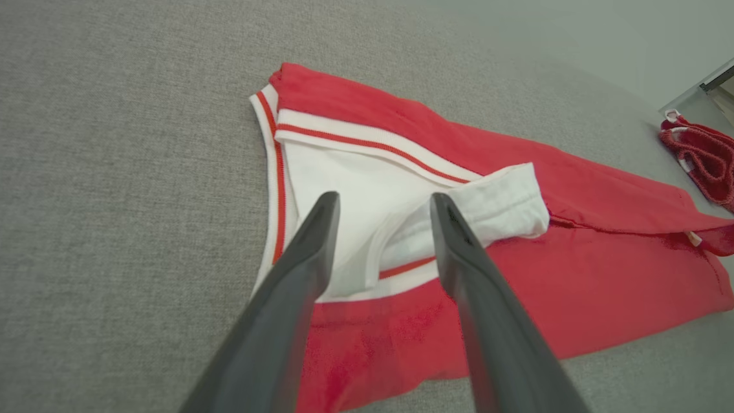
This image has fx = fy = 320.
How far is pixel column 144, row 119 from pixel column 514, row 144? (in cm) about 24.3cm
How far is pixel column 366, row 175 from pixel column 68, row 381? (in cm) about 14.6cm
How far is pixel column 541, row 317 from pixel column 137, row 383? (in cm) about 20.3cm
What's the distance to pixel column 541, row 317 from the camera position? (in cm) about 19.0cm
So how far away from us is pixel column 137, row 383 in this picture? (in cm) about 11.3cm
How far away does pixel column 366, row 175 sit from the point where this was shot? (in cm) about 17.6cm
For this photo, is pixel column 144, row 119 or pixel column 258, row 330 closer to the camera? pixel column 258, row 330
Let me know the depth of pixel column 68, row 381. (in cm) about 10.6cm
